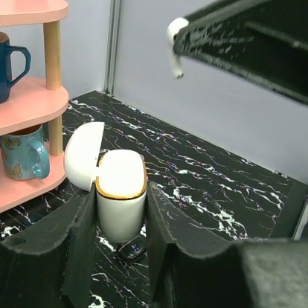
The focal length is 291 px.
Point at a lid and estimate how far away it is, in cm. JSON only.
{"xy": [84, 156], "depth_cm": 12.1}
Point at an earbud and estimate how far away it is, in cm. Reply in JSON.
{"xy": [177, 26], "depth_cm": 15.3}
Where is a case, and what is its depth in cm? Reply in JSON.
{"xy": [121, 201], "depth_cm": 11.8}
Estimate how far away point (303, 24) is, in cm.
13.9
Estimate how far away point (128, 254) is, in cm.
50.4
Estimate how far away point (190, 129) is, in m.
0.90
